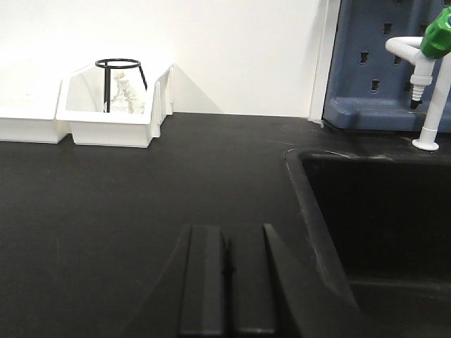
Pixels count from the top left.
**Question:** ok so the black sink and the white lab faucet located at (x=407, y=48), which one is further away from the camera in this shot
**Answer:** The black sink

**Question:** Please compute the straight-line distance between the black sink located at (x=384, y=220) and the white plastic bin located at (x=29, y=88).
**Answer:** Roughly 755 mm

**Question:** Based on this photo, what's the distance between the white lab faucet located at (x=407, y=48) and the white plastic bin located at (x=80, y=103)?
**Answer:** Roughly 540 mm

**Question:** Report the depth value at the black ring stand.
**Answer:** Roughly 644 mm

